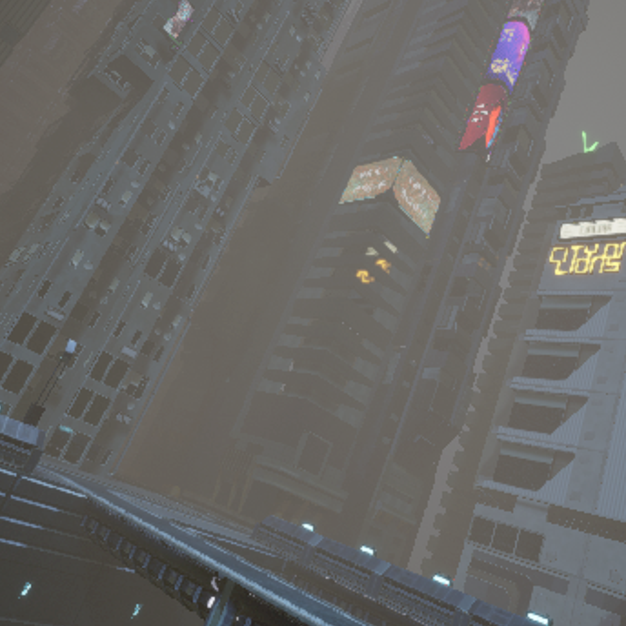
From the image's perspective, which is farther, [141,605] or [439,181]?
[439,181]

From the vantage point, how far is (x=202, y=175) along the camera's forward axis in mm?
51036

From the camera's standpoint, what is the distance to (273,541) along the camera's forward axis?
4064 centimetres

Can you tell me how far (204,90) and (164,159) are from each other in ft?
25.2

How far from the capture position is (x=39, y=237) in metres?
48.6

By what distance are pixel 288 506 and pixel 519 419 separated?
26189 mm

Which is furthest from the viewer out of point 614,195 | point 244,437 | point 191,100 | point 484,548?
point 614,195

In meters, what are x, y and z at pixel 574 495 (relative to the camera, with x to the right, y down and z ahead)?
(24.83, 17.34, 52.81)

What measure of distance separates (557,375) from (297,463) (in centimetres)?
2924

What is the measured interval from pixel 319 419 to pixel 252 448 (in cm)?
764

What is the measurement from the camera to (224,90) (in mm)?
53958

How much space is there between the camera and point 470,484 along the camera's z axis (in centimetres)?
7680

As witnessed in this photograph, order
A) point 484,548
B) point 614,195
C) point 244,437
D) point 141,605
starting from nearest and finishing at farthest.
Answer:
point 141,605 → point 484,548 → point 244,437 → point 614,195

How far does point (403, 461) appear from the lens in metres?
64.9

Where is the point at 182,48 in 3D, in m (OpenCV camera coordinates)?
(-10.48, -21.78, 49.50)

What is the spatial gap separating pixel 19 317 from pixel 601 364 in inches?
2052

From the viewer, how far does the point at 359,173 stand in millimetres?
74862

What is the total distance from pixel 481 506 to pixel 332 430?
1743 cm

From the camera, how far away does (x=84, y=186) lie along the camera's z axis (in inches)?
1860

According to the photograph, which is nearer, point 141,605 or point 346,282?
point 141,605

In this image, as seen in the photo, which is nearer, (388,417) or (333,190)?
(388,417)

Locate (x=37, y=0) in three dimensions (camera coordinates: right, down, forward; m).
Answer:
(-21.11, -24.18, 47.78)

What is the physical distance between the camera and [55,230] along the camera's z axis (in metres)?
46.3
